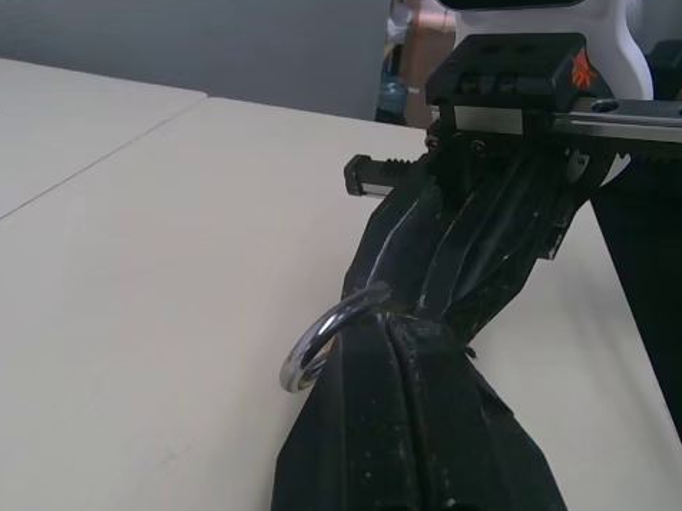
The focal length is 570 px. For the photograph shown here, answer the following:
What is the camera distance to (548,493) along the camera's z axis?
0.061m

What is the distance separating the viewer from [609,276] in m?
0.362

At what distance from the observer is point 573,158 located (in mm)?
144

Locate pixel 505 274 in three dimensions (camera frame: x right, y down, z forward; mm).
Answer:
(37, 4, 126)

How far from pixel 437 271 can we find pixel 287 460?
60 millimetres

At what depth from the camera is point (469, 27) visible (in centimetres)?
14.9

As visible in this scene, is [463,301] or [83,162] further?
[83,162]

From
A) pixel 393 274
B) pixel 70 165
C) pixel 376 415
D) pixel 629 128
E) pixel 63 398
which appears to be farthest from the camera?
pixel 70 165

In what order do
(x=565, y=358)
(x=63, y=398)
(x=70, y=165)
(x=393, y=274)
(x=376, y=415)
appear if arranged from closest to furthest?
(x=376, y=415), (x=393, y=274), (x=63, y=398), (x=565, y=358), (x=70, y=165)

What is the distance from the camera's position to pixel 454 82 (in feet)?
0.472

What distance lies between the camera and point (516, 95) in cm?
13.7

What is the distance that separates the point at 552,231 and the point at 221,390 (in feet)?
0.501

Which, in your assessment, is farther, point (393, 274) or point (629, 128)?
point (629, 128)

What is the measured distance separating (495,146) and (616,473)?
0.155 meters

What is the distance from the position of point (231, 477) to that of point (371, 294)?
0.136 m

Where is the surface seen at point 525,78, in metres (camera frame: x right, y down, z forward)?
(0.044, -0.043, 0.138)

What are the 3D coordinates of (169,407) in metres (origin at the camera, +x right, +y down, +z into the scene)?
(-0.069, 0.061, 0.223)

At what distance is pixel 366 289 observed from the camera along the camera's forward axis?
9.6cm

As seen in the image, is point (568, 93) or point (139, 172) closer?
point (568, 93)

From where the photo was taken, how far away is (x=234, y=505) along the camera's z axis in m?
0.189

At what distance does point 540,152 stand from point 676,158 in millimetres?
31

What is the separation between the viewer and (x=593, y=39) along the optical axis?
14.6 cm
